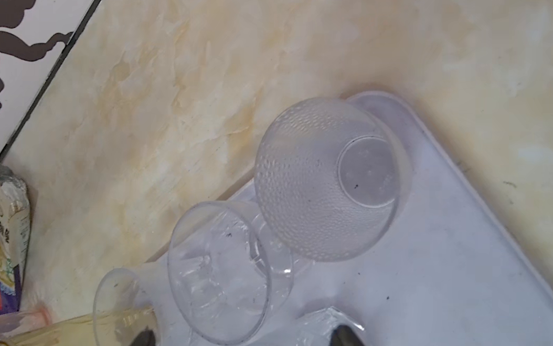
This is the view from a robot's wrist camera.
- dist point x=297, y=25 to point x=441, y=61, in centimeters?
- 11.5 cm.
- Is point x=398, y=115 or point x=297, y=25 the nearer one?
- Point x=398, y=115.
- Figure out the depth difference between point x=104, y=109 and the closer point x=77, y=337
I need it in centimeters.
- 12.9 cm.
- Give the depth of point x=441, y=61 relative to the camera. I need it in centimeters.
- 24.3 cm.
